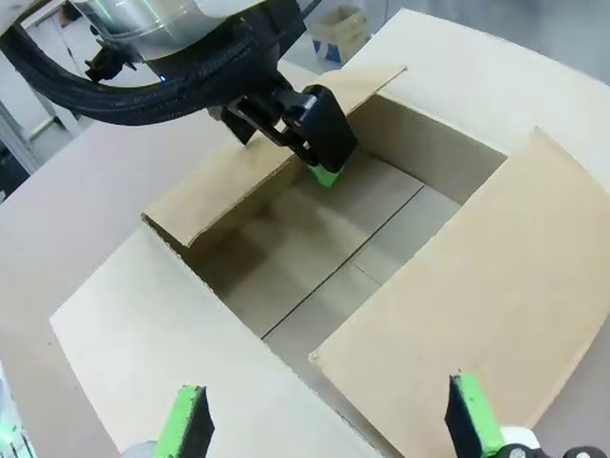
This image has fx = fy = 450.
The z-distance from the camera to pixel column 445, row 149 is 41.2 cm.
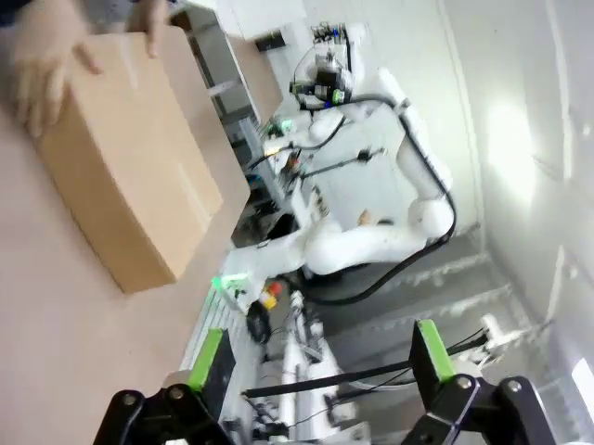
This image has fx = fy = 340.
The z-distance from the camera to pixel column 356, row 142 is 326.0 cm.
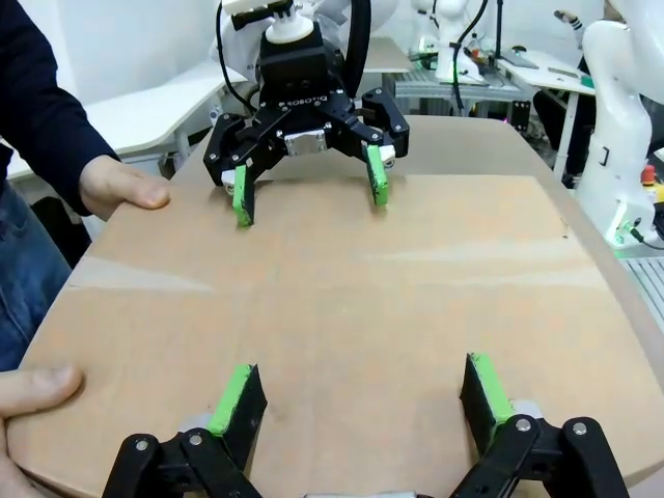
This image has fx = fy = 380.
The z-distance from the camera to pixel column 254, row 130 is 26.7 cm.
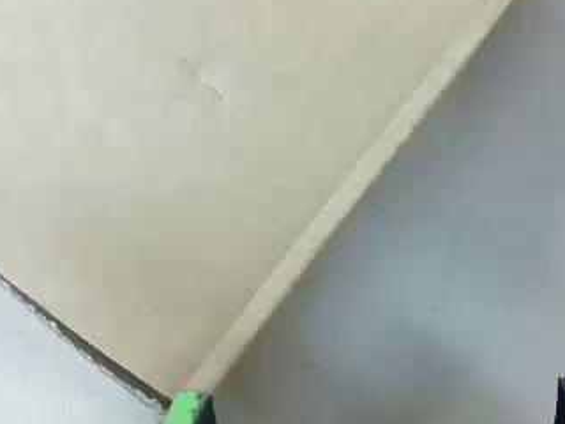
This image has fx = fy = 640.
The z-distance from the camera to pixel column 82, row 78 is 14.1 cm.
